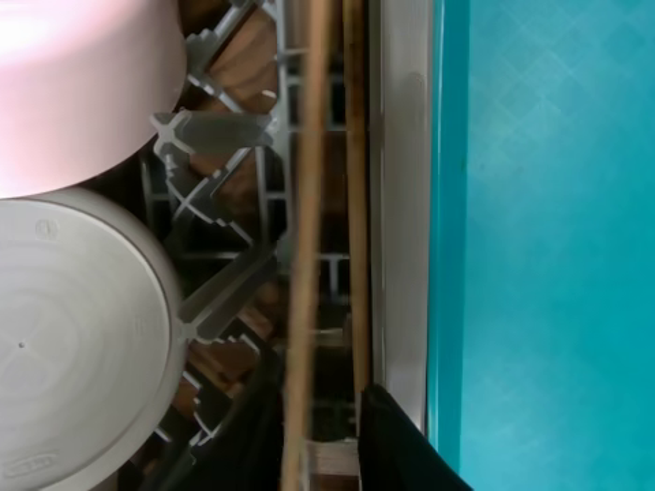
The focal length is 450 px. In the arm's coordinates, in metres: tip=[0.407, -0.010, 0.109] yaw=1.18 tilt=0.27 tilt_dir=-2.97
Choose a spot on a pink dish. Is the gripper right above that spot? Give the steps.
Pink dish: pixel (21, 82)
Going straight down, the gripper lands at: (354, 274)
Gap right in the image ≈ -0.072 m
Gap up in the image ≈ 0.068 m
Image right, in the arm's axes = (cos(yaw), sin(yaw)) = (cos(1.18), sin(1.18)) = (0.381, 0.925)
Image up, in the arm's axes = (-sin(yaw), cos(yaw)) = (-0.925, 0.381)
Move = gap right × image right + gap up × image up = -0.072 × (0.381, 0.925) + 0.068 × (-0.925, 0.381) = (-0.090, -0.041) m
Target = tip + move = (0.407, -0.010) + (-0.090, -0.041) = (0.317, -0.051) m
Length of the move = √((-0.090)² + (-0.041)²) = 0.099 m
Lined up (within 0.02 m)? 0.099 ≥ 0.02, so no
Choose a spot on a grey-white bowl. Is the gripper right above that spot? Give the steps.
Grey-white bowl: pixel (7, 356)
Going straight down, the gripper lands at: (354, 274)
Gap right in the image ≈ -0.089 m
Gap up in the image ≈ -0.003 m
Image right, in the arm's axes = (cos(yaw), sin(yaw)) = (cos(1.18), sin(1.18)) = (0.381, 0.925)
Image up, in the arm's axes = (-sin(yaw), cos(yaw)) = (-0.925, 0.381)
Move = gap right × image right + gap up × image up = -0.089 × (0.381, 0.925) + (-0.003) × (-0.925, 0.381) = (-0.031, -0.083) m
Target = tip + move = (0.407, -0.010) + (-0.031, -0.083) = (0.376, -0.093) m
Length of the move = √((-0.031)² + (-0.083)²) = 0.089 m
Lined up (within 0.02 m)? 0.089 ≥ 0.02, so no
